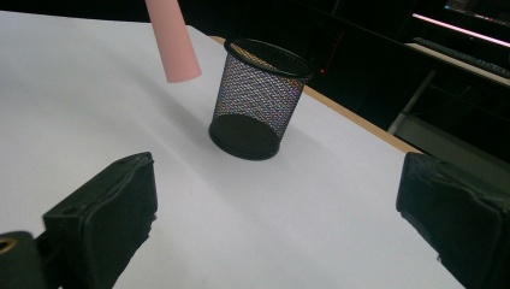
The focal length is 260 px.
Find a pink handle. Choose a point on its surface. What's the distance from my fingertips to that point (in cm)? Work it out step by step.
Where the fingertips would meet: pixel (275, 159), depth ~ 11.2 cm
Pink handle: pixel (181, 66), depth ~ 22.6 cm
Ahead = object depth - fingertip depth = 22.6 - 11.2 = 11.4 cm
Right of the fingertips ~ -7.2 cm
Down from the fingertips ~ -7.3 cm
Distance = sqrt(ahead**2 + right**2 + down**2) = sqrt(11.4**2 + (-7.2)**2 + (-7.3)**2) = 15.3 cm
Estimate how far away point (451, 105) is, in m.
1.402
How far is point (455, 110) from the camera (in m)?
1.397
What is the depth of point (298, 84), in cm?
23.6
